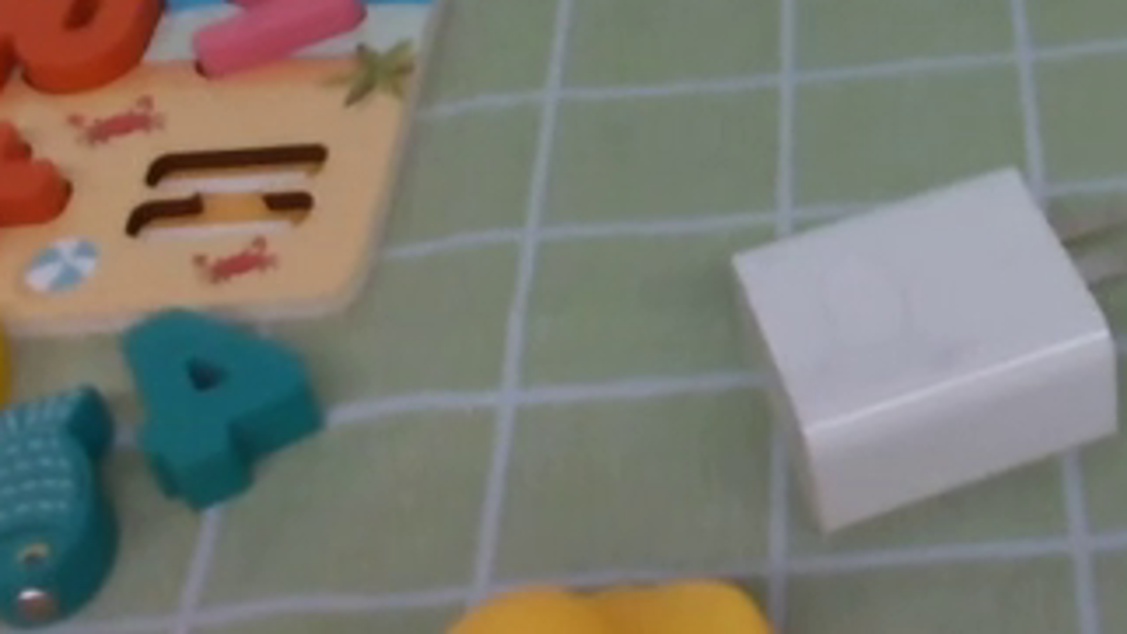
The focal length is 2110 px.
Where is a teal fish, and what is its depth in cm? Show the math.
Location: (33, 530)
Endpoints: (30, 402), (38, 626)
Size in pixels = √((38 − 30)² + (626 − 402)²) = 224 px
Physical size ≈ 3.6 cm
Depth = focal length × physical size / size in pixels = 2110 × 3.6 / 224 = 33.9 cm
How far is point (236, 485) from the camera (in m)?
0.342
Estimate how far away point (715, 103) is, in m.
0.401
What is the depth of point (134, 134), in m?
0.396
